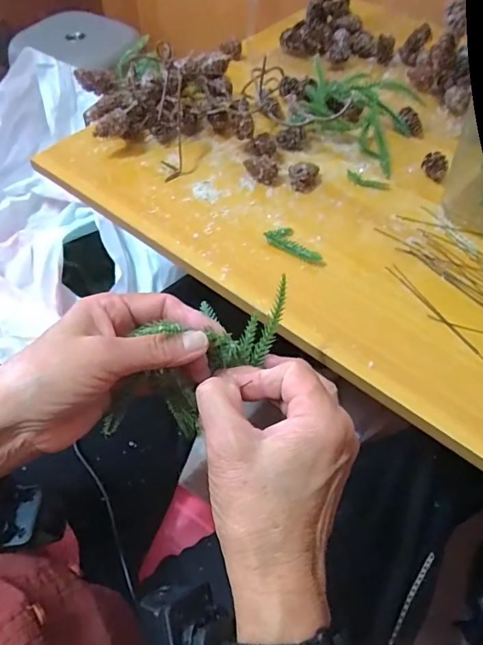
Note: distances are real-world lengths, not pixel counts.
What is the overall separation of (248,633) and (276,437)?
8.2 centimetres

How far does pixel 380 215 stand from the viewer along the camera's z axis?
17.13 inches

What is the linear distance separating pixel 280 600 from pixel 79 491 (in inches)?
9.36

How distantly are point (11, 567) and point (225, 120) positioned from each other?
1.467 ft

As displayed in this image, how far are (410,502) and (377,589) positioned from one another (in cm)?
8.2

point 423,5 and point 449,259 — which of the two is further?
point 423,5

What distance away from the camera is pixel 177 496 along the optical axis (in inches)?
18.52

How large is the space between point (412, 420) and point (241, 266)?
0.602 ft

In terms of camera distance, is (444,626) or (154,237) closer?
(154,237)

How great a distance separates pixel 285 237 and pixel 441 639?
0.628 metres

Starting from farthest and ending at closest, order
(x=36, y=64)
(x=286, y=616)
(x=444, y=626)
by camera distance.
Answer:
(x=36, y=64)
(x=444, y=626)
(x=286, y=616)

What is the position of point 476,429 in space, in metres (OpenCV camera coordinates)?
(0.165, 0.075, 0.321)

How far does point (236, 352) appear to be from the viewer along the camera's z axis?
276 mm

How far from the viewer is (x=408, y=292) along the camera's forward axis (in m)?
0.385

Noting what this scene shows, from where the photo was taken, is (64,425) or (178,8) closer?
(64,425)

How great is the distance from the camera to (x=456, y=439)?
317 millimetres

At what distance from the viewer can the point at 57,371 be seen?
0.756 feet

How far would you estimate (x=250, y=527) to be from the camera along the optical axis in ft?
0.669

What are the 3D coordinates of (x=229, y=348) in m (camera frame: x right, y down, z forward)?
(-0.007, 0.015, 0.274)

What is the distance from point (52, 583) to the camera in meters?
0.256

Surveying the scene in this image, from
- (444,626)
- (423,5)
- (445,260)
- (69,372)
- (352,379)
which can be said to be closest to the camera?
(69,372)

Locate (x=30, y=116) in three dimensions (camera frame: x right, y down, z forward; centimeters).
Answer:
(-39.6, -38.6, 85.9)

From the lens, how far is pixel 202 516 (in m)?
0.474
